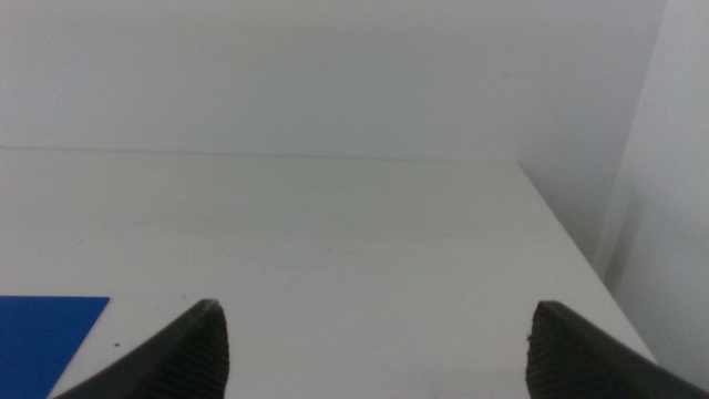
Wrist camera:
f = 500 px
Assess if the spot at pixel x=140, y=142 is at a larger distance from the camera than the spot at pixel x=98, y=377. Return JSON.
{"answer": true}

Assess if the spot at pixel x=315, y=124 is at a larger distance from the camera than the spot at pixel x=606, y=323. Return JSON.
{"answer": true}

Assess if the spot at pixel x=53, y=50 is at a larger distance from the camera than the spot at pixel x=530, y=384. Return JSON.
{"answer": true}

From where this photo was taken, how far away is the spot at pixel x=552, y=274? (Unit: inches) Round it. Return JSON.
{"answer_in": 17}

